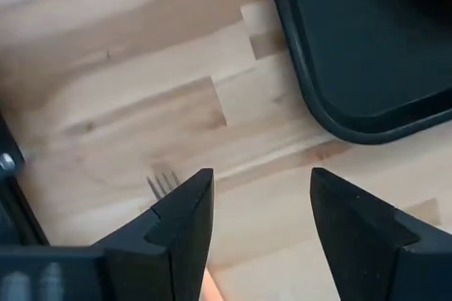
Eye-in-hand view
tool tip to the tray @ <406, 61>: 0.230 metres
